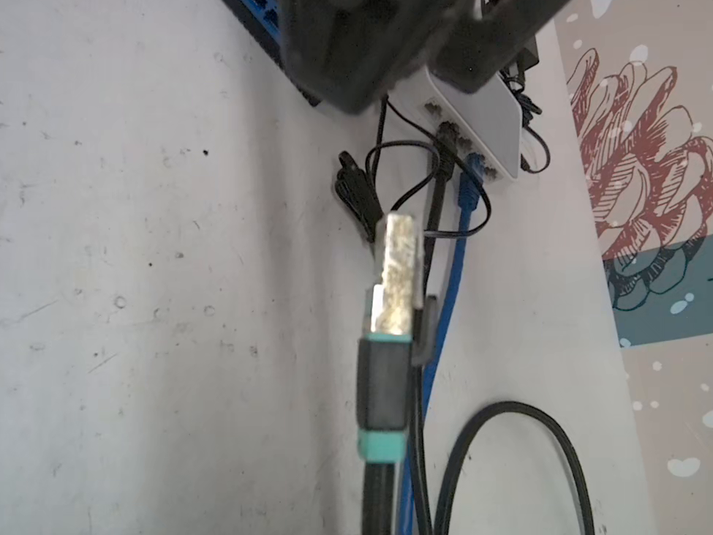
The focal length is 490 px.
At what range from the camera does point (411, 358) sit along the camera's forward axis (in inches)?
3.52

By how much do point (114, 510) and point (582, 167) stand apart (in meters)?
0.49

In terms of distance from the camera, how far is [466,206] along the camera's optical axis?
29.5 cm

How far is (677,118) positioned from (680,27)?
0.283ft

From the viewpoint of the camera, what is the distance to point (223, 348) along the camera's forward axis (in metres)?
0.17

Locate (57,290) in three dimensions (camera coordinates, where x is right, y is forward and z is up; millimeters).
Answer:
(-84, 142, -6)

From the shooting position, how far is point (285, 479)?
17.9 centimetres

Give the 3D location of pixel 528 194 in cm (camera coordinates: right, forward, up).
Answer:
(13.6, 38.5, 5.3)

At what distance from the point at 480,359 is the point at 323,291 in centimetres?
12.2

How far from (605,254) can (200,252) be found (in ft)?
1.54

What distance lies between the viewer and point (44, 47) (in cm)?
15.4

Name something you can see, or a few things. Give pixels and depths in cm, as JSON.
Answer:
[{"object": "white box", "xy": [481, 131], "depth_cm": 30.2}, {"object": "plug", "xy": [395, 274], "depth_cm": 9.0}]

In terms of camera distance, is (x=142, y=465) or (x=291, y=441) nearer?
(x=142, y=465)

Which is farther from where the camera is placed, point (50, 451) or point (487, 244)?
point (487, 244)

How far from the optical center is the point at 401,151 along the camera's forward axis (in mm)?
276

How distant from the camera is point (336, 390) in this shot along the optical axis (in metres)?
0.20

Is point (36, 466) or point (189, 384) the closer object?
point (36, 466)

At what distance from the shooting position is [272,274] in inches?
7.68
